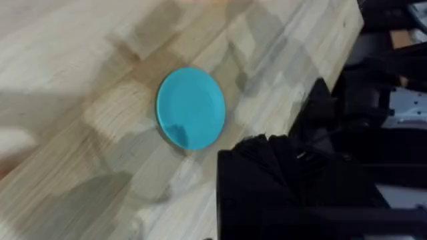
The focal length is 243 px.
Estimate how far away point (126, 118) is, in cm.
28.6
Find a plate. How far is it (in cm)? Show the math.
Position in the image: (191, 107)
Opposite edges: (190, 67), (190, 150)
Size in pixels = 150 - 67 = 83 px
Actual size ≈ 11.5 cm
Depth = focal length · actual size / size in pixels = 243 · 11.5 / 83 = 33.7 cm
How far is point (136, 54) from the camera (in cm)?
30.0
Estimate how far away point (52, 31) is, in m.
0.24
